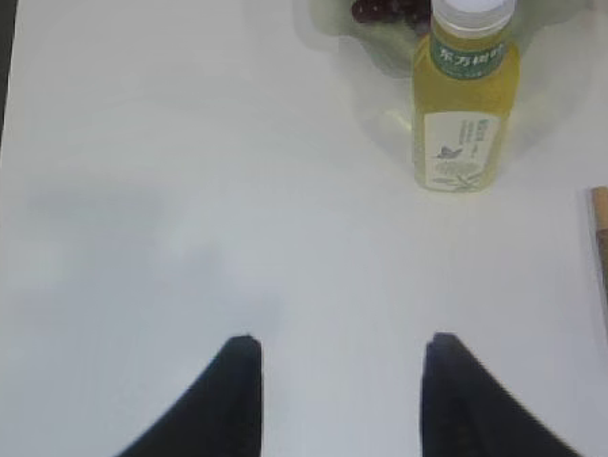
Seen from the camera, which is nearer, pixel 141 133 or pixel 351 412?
pixel 351 412

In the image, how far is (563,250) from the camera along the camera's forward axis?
18.28 inches

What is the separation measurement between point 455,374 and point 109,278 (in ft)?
1.464

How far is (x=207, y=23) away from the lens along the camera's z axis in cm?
57.8

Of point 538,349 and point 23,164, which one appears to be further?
point 23,164

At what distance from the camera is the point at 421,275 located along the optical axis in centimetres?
47.4

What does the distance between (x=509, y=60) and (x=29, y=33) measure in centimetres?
44.0

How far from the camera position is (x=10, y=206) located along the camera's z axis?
0.547 m

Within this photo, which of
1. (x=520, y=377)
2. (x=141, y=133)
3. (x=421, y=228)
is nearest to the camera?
(x=520, y=377)

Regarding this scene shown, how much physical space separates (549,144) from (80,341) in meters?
0.376

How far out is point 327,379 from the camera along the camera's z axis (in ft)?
1.514

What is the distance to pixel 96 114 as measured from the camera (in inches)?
22.20

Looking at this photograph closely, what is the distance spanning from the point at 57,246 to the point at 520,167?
35.9 cm

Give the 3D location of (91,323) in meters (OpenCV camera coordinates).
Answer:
(-0.157, 0.070, 0.503)

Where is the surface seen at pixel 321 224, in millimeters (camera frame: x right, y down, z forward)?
(13, -3, 499)

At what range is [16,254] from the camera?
0.532 m

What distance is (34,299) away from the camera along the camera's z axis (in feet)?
1.696

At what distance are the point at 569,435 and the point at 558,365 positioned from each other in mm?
44

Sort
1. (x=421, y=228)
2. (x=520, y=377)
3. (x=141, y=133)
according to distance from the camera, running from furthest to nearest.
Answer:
(x=141, y=133)
(x=421, y=228)
(x=520, y=377)

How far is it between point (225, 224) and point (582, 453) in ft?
0.955

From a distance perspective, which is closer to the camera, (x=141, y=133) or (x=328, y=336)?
(x=328, y=336)

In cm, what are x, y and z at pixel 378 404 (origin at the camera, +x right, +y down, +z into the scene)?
(5.0, 11.8, 45.1)

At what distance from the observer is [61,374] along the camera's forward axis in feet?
1.619
